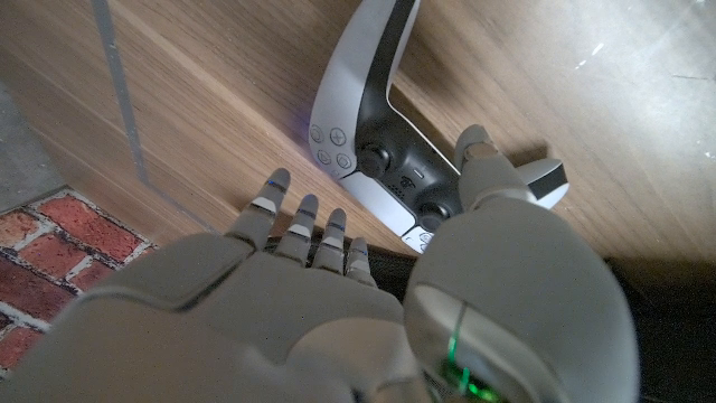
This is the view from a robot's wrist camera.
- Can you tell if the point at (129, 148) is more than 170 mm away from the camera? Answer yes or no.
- Yes.
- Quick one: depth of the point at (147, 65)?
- Around 23.8 cm.
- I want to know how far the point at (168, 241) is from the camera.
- Around 53.5 cm.
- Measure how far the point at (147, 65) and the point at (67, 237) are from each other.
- Around 52.5 cm.
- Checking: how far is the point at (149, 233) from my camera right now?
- Around 54.9 cm.
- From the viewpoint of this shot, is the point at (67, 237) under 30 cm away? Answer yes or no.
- No.
